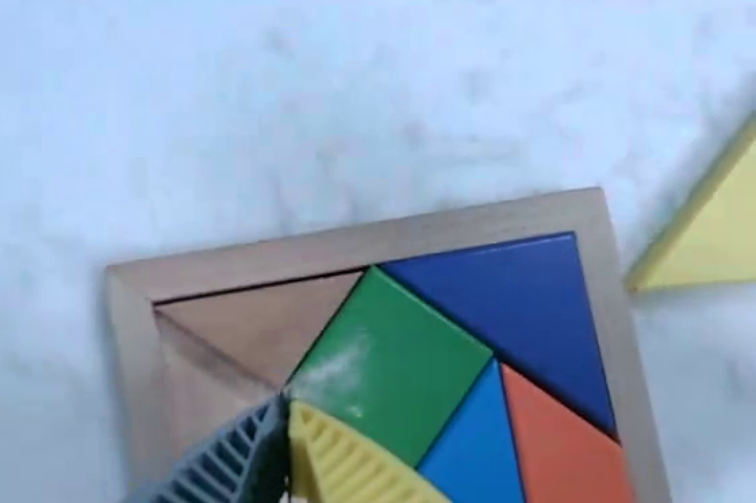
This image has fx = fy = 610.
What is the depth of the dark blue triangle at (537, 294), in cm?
13.1
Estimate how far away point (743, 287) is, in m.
0.143
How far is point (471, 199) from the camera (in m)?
0.140
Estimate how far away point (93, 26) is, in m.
0.138
